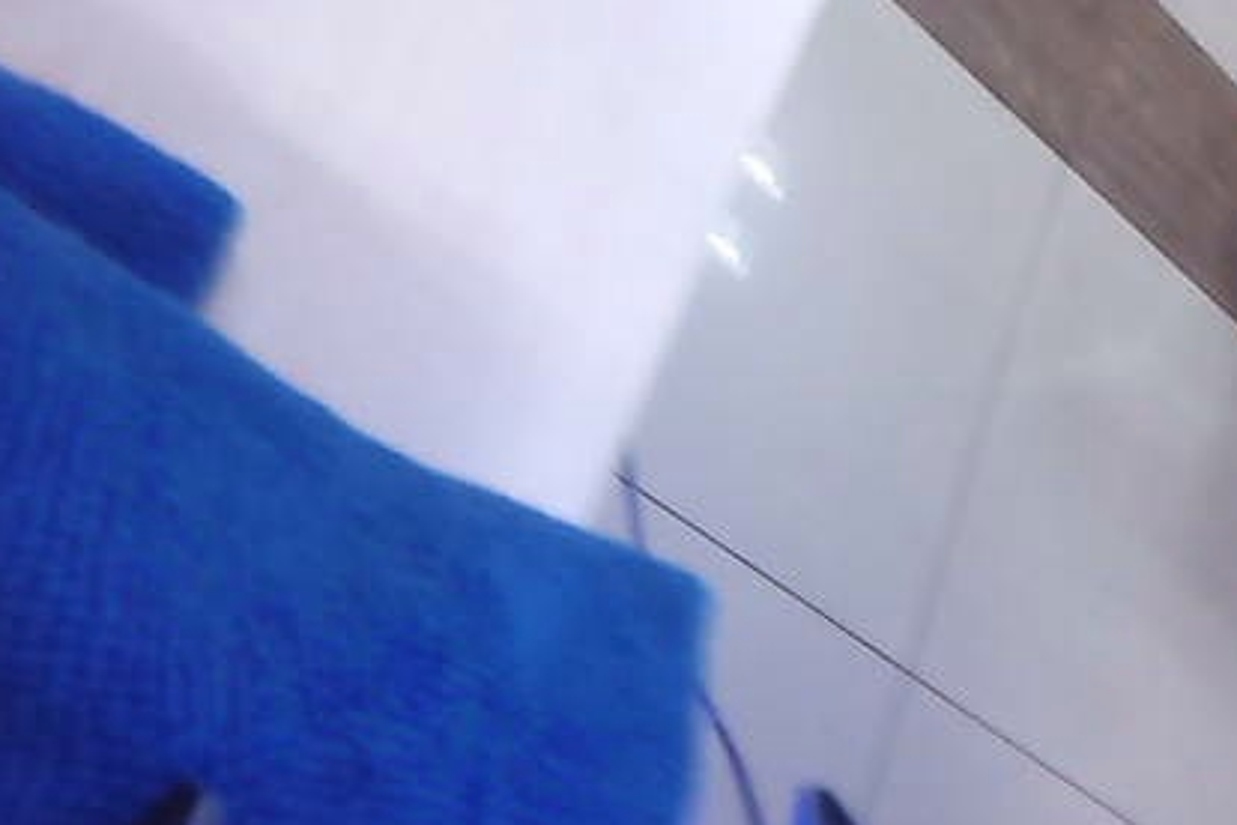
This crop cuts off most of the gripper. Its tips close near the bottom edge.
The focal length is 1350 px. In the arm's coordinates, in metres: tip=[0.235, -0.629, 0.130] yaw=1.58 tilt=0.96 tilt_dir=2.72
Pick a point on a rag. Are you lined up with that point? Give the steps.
Rag: pixel (16, 560)
Spot straight below the gripper: (348, 784)
Offset right in the image ≈ -0.030 m
Offset up in the image ≈ 0.017 m
Image right, in the arm's axes = (cos(yaw), sin(yaw)) = (cos(1.58), sin(1.58)) = (-0.009, 1.000)
Image up, in the arm's axes = (-sin(yaw), cos(yaw)) = (-1.000, -0.009)
Move = offset right * image right + offset up * image up = -0.030 * (-0.009, 1.000) + 0.017 * (-1.000, -0.009) = (-0.017, -0.030) m
Target = tip + move = (0.235, -0.629) + (-0.017, -0.030) = (0.218, -0.659) m
Length of the move = sqrt((-0.017)^2 + (-0.030)^2) = 0.034 m
Lined up (within 0.02 m)? 0.034 >= 0.02, so no
